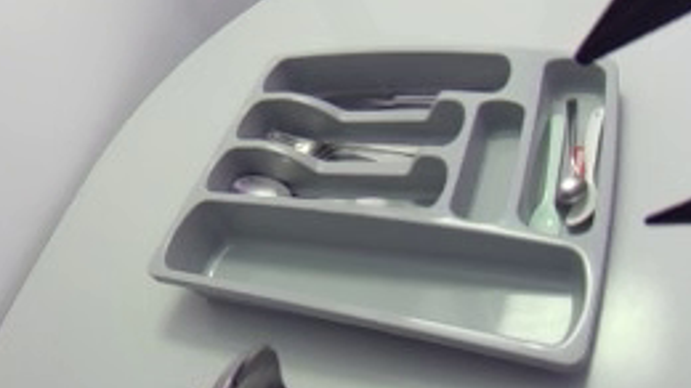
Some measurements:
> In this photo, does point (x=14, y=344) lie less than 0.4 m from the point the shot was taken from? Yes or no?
No.
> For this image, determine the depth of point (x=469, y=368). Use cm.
Approximately 39.8 cm.
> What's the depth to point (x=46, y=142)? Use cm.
Approximately 71.9 cm.
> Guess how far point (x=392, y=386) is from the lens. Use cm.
Approximately 41.0 cm.
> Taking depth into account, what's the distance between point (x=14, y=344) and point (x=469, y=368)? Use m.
Approximately 0.497 m.
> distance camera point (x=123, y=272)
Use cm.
Approximately 59.8 cm.
